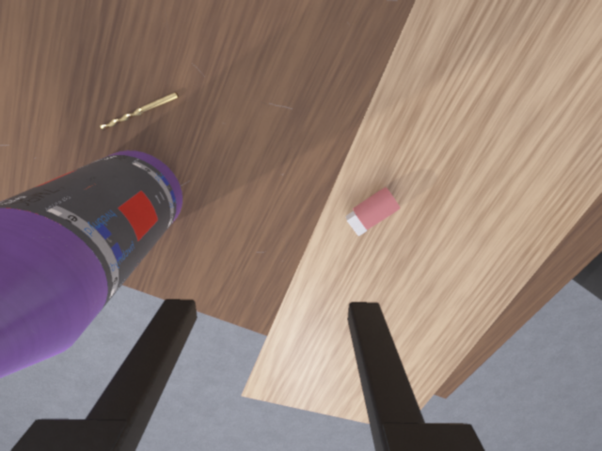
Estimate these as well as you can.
Pixel (293, 194) is at a depth of 252 millimeters.
The camera is separated from the plug located at (372, 210) by 240 millimeters.
Along the camera's viewing axis, pixel (429, 239) is 273 millimeters out.
Pixel (91, 40) is at a depth of 202 millimeters.
The bottle located at (76, 250) sits 133 millimeters from the camera.
Measured in 3D, the distance from pixel (378, 297) to the plug located at (372, 210) is 103 millimeters.
In the real scene, the bottle located at (76, 250) and pixel (565, 66) are separated by 318 millimeters, point to point.
